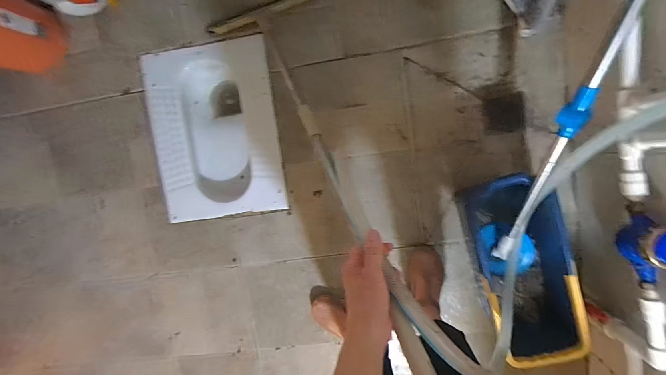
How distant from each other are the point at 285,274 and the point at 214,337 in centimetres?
33.7

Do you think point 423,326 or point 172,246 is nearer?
point 423,326

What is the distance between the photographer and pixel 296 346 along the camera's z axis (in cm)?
100.5

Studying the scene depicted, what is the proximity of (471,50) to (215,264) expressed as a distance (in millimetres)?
1021

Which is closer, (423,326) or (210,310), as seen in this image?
(423,326)

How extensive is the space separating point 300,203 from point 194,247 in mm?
409

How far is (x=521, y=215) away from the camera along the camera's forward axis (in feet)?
2.353

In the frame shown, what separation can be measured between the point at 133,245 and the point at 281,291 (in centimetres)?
50.4

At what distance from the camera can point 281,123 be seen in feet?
3.026

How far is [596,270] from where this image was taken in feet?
2.724

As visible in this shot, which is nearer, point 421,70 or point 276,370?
point 421,70

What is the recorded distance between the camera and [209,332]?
1007mm

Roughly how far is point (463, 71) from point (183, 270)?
1091 mm

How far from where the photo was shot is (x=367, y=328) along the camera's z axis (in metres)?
0.323

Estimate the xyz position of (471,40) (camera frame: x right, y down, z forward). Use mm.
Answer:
(382, -406, 828)

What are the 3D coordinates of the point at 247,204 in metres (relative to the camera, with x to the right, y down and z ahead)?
(-0.281, 0.056, 0.981)

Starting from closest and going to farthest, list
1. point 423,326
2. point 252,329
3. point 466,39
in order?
point 423,326 → point 466,39 → point 252,329

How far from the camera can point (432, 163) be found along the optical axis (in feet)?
2.913

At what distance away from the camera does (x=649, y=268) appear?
1.971 feet

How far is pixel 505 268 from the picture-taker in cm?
80.5

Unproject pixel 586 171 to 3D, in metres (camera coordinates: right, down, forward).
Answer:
(0.690, -0.043, 0.813)

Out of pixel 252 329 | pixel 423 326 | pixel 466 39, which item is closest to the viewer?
pixel 423 326

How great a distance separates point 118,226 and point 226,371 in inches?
22.91
